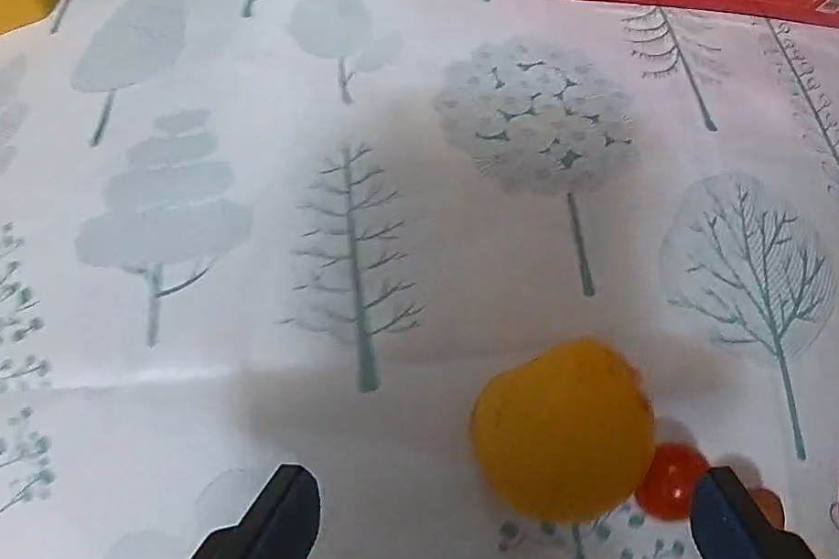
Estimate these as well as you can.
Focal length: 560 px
Which side should I shove the red fruit at pixel (666, 492) from, right or left, so it slides out of the frame across the closer side edge?
Left
Pulling the big yellow-orange fruit at pixel (559, 426) toward the side edge of the photo it's farthest from: left or right?
Left
